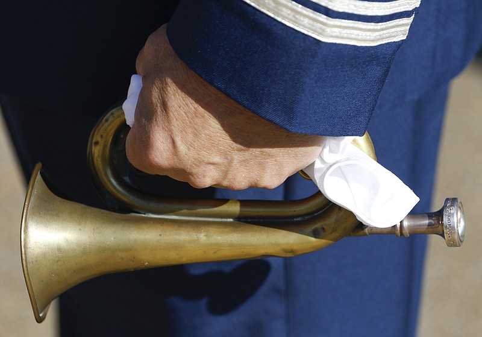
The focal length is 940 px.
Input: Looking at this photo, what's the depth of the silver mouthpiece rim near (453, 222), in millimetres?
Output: 514 mm.
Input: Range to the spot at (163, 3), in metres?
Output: 0.517 m.
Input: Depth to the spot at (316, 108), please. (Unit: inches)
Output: 18.2 in.
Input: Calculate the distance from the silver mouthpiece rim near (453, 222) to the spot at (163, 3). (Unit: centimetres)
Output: 20.0 cm.
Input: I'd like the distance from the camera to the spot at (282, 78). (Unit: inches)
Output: 17.8 in.
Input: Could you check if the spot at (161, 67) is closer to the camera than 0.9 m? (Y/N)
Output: Y.
